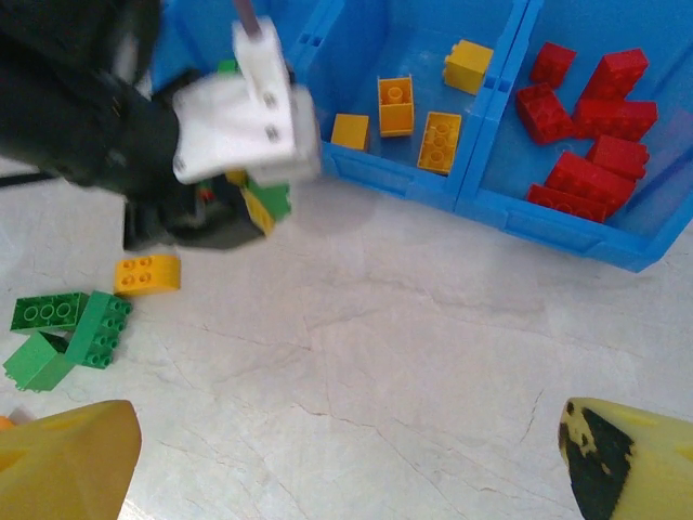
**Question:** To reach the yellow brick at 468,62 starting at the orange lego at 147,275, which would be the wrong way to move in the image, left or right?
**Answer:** left

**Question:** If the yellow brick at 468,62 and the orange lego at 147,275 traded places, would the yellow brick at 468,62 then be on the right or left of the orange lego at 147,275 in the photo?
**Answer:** left

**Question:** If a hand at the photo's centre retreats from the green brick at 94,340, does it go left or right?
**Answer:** right

